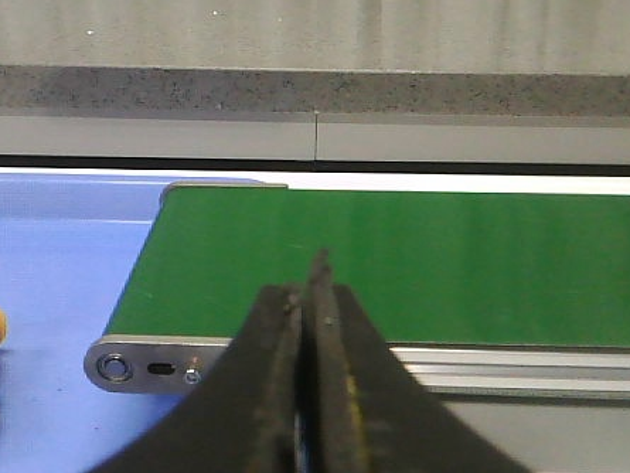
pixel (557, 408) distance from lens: 0.373m
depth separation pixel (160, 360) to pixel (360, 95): 0.282m
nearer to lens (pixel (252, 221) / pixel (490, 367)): pixel (490, 367)
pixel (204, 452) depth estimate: 0.071m
